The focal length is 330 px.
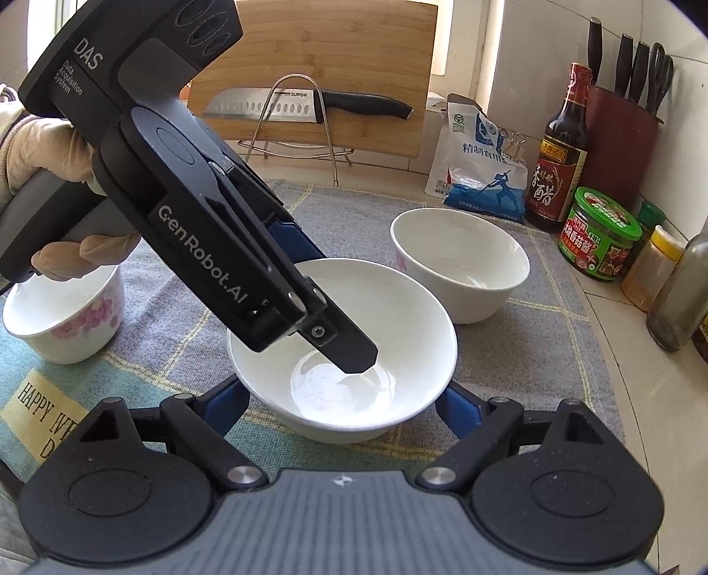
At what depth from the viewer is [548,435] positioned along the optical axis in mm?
69

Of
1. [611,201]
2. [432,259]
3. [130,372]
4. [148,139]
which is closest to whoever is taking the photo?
[148,139]

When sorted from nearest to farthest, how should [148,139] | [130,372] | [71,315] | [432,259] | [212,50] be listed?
[148,139], [212,50], [71,315], [130,372], [432,259]

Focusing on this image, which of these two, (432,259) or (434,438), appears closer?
(434,438)

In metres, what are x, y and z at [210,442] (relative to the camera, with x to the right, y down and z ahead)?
(-0.030, 0.032, 0.066)

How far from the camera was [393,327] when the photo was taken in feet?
0.561

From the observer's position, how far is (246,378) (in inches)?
4.75

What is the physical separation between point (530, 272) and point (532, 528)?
32.6cm

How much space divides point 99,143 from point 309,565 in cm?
12.5

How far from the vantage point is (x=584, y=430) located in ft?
0.220

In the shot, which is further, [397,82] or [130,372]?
[397,82]

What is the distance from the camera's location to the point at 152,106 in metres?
0.092

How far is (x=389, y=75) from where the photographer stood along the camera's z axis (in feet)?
1.187

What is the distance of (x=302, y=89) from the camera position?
376 mm

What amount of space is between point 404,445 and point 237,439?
0.308 feet

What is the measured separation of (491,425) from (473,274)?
0.217 m

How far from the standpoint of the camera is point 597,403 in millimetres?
189

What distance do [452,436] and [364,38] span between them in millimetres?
480

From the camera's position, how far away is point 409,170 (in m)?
0.508

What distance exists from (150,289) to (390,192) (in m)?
0.322

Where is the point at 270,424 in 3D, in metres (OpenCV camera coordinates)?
(-0.041, 0.069, 0.177)

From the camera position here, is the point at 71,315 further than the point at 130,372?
No

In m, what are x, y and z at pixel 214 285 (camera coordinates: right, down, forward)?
(-0.037, -0.005, 0.090)
